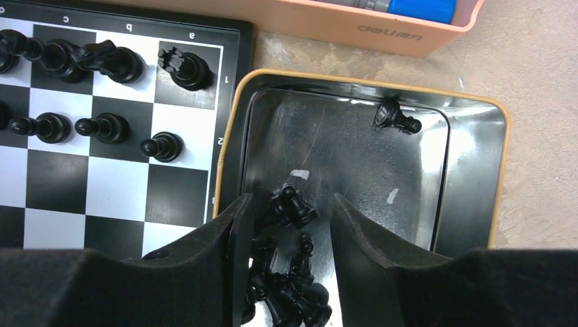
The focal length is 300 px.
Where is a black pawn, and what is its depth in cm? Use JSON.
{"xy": [107, 127], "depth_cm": 14.3}
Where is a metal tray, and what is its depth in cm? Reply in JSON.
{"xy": [418, 180], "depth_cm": 17.0}
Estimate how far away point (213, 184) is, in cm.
15.6
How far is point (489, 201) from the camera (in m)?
0.129
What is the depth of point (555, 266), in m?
0.033
